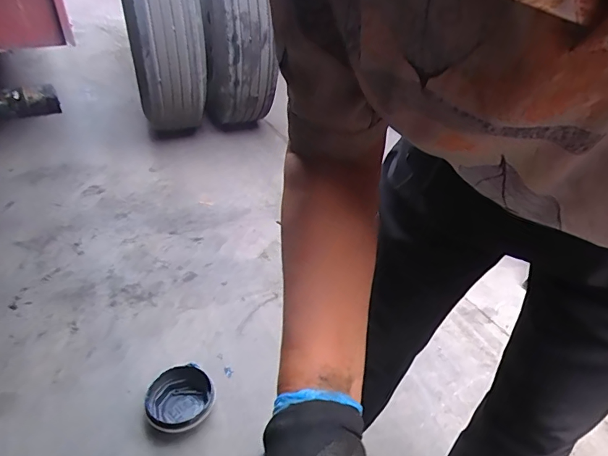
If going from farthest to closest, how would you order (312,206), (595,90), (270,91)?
(270,91) → (312,206) → (595,90)

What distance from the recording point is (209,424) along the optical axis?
3.521 feet

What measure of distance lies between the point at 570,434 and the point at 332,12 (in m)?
0.603

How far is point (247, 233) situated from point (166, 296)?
1.411 feet

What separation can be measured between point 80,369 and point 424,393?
93.1 cm

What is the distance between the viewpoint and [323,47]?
0.906ft

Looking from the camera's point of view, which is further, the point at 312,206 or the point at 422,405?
the point at 422,405

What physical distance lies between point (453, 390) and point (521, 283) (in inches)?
18.98

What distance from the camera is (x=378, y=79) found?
0.894 ft

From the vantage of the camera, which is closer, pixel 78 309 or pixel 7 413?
pixel 7 413

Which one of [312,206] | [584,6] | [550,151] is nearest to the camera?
[584,6]

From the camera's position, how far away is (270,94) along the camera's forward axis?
2054 millimetres

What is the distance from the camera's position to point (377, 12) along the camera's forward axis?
0.238 m

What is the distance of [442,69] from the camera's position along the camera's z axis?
233mm

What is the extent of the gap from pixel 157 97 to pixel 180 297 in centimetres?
88.9

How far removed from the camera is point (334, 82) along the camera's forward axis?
0.291 metres

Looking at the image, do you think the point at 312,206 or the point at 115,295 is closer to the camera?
the point at 312,206

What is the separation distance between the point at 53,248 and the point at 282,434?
1.581 meters

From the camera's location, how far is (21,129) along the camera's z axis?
63.68 inches

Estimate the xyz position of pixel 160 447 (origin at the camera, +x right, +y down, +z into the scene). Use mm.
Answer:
(-344, 524, 1028)

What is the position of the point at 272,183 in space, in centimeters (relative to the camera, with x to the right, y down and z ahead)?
(-14.8, -20.9, 200.4)

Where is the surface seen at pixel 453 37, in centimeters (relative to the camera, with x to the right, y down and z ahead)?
(7.6, -9.6, 21.7)

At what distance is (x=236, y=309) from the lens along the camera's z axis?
1.355 m
